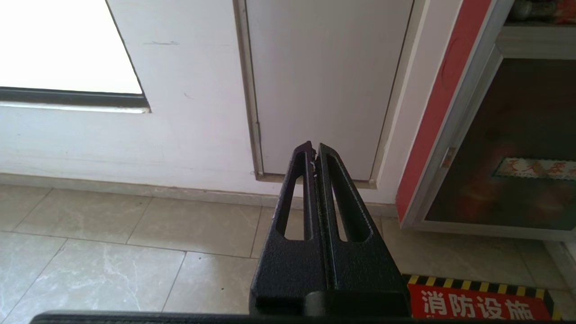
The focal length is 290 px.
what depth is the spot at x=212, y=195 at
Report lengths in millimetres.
1503 millimetres
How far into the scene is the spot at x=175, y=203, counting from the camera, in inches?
60.5 inches
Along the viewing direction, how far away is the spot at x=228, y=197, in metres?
1.496 metres
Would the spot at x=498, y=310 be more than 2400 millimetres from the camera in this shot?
no
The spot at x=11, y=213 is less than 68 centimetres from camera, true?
no
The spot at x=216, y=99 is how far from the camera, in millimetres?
1120 millimetres
